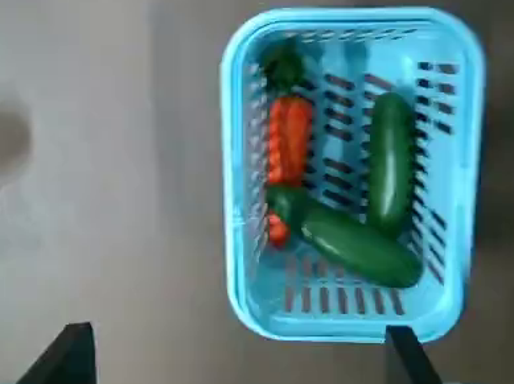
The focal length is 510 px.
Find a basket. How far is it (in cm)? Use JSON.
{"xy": [418, 52], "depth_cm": 50.4}
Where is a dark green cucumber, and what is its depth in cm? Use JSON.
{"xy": [350, 243], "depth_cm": 48.9}
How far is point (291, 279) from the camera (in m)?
0.515
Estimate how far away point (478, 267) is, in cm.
57.2
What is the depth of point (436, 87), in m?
0.459
